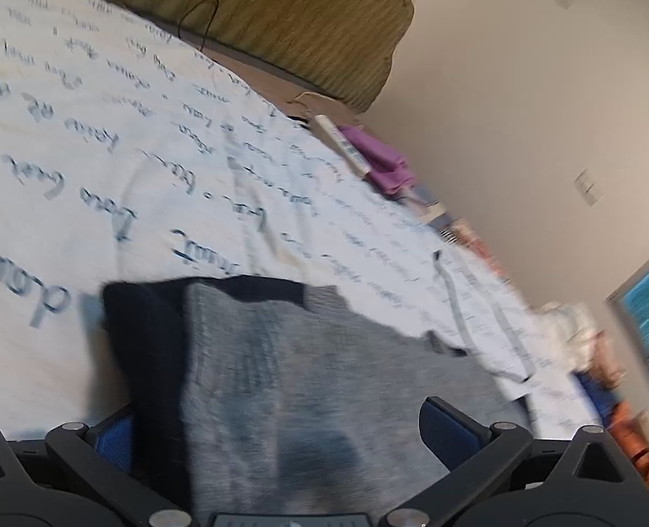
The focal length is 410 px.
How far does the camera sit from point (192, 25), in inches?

30.1

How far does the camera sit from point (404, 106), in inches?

82.5

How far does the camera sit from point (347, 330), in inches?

9.4

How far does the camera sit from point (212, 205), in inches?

9.9

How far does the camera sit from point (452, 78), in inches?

78.1

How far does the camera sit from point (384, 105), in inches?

84.0

